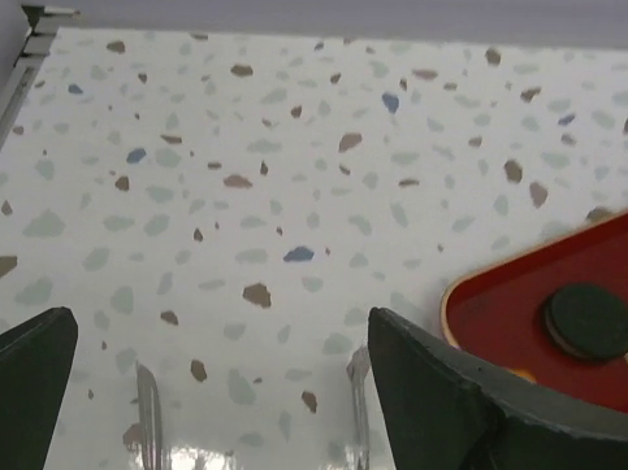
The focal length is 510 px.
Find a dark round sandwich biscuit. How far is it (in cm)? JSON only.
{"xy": [590, 322], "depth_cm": 28.1}
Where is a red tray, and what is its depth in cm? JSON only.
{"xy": [492, 321], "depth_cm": 29.9}
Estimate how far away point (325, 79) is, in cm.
40.9
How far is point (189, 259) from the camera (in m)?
0.331
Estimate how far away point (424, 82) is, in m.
0.403
